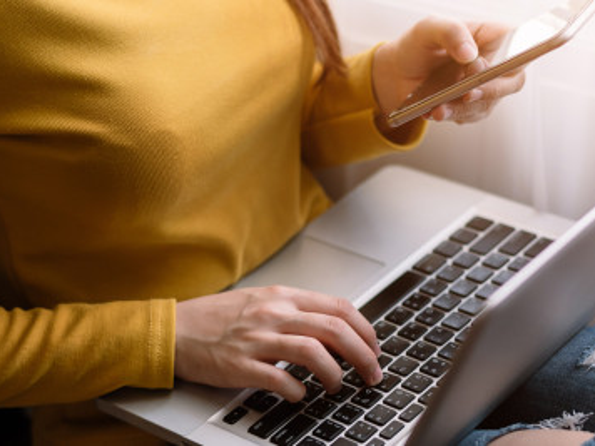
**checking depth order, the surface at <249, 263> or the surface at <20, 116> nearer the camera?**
the surface at <20, 116>

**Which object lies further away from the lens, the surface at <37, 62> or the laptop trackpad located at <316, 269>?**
the laptop trackpad located at <316, 269>

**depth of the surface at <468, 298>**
approx. 117.3 cm

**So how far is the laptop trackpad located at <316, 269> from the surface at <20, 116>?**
approx. 26.9 cm

